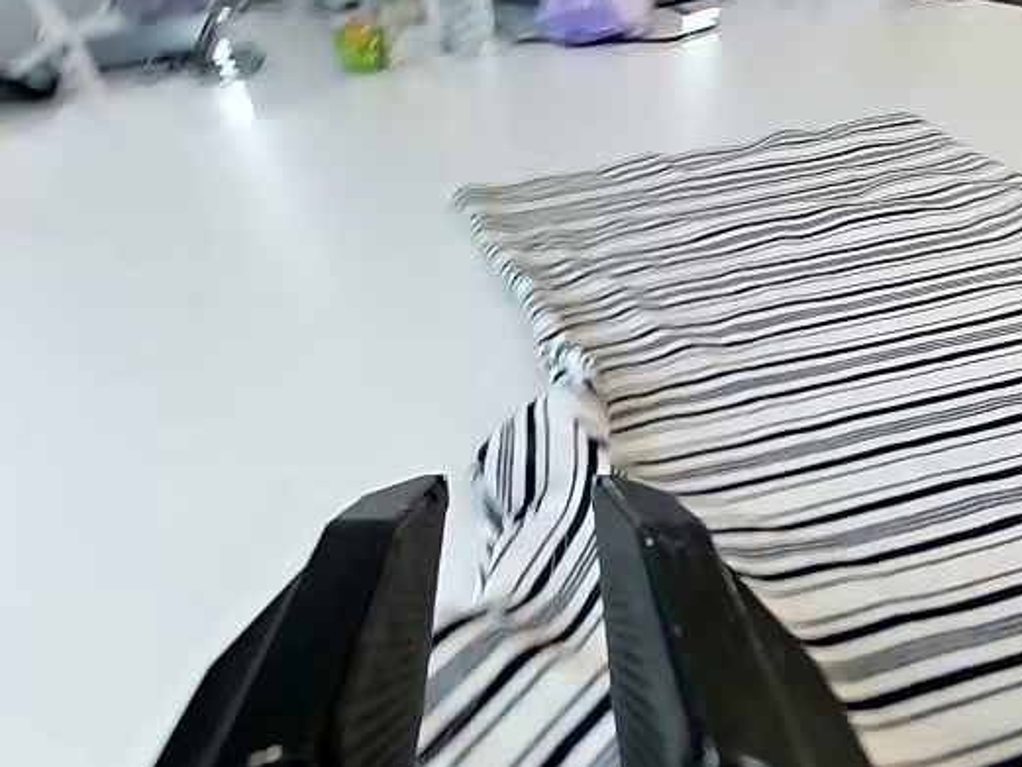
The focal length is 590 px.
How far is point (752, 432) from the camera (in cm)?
21.3
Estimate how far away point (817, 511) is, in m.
0.19
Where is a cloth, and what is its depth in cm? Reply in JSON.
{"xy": [871, 344], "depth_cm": 24.0}
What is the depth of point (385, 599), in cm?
6.7
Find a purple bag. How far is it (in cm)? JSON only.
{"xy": [593, 0], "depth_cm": 64.5}
